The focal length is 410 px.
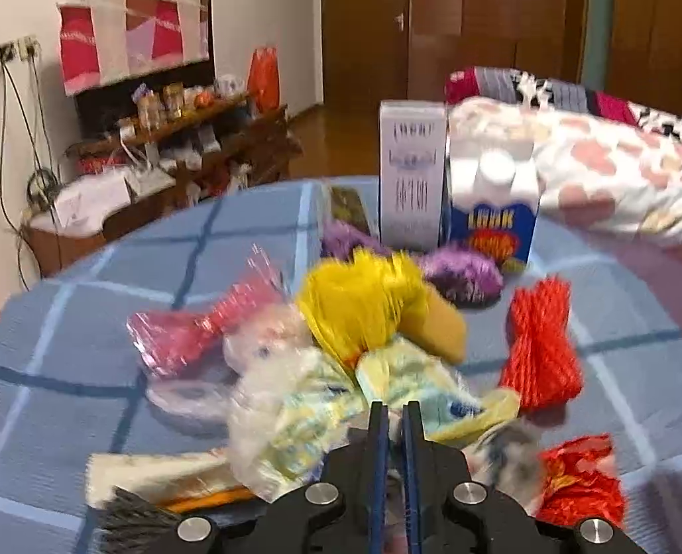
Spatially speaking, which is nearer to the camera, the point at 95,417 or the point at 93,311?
the point at 95,417

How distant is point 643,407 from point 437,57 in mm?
3329

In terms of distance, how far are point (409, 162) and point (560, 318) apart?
17.4 cm

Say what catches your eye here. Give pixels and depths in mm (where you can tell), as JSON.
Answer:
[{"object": "pink cellophane wrapper", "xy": [188, 328], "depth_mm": 259}, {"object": "red mesh net", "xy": [541, 342]}, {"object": "white milk box", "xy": [412, 183], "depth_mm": 338}, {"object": "blue checked table", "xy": [75, 342], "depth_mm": 277}, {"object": "blue carton", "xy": [492, 209], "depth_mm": 304}, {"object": "yellow bag", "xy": [357, 295], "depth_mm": 201}]

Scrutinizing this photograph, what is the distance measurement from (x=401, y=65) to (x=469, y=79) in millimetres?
2289

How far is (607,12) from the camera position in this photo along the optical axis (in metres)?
2.222

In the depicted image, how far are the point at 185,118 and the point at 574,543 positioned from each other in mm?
1615

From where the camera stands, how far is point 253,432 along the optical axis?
16.7 cm

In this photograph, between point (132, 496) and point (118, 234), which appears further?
point (118, 234)

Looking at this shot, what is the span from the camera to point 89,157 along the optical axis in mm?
1313

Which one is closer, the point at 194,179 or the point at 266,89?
the point at 194,179

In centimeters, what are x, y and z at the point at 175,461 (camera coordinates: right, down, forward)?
(-8.8, 9.1, 18.3)

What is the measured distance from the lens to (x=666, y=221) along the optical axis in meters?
0.623

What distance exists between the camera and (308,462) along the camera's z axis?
16.2 cm

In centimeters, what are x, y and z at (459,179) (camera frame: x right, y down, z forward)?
(9.0, -7.6, 30.1)

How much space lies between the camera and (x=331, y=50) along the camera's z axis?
11.814 ft

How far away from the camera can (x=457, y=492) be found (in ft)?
0.234

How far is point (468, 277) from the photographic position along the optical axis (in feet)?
0.958
